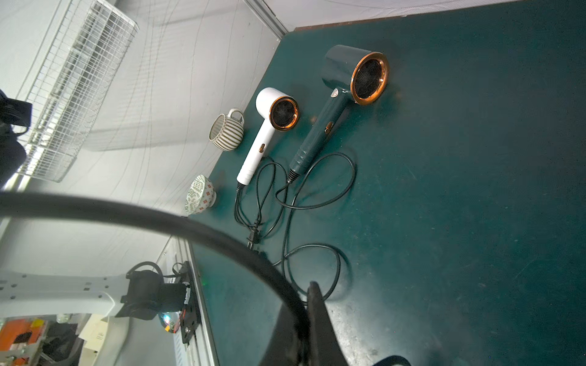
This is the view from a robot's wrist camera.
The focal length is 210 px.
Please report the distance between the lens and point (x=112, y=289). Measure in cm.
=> approximately 42.4 centimeters
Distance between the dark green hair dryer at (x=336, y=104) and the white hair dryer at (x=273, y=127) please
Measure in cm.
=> approximately 19.1 centimeters
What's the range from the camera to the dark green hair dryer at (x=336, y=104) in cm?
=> approximately 38.0 centimeters
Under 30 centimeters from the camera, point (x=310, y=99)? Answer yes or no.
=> no
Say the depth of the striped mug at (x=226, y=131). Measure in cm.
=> approximately 63.0 centimeters
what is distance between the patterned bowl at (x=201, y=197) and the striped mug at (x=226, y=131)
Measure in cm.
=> approximately 19.9 centimeters
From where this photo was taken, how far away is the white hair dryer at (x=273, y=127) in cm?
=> approximately 51.6 centimeters
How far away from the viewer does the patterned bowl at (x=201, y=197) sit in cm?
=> approximately 60.1 centimeters
